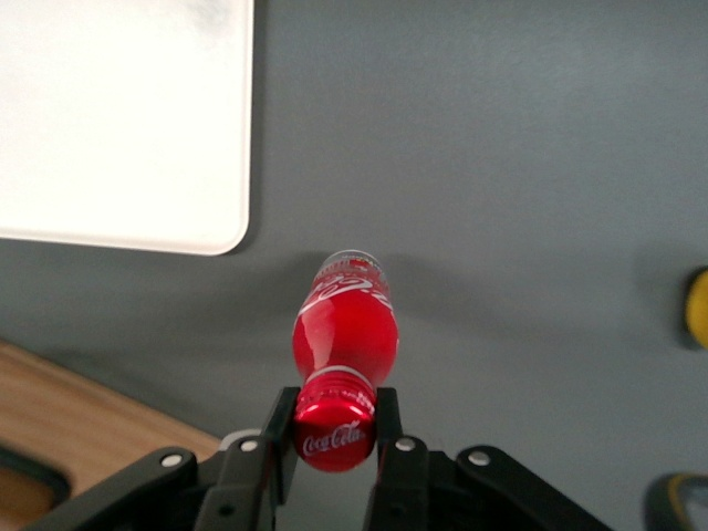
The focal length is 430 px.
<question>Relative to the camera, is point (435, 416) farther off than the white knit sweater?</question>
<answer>white knit sweater not found</answer>
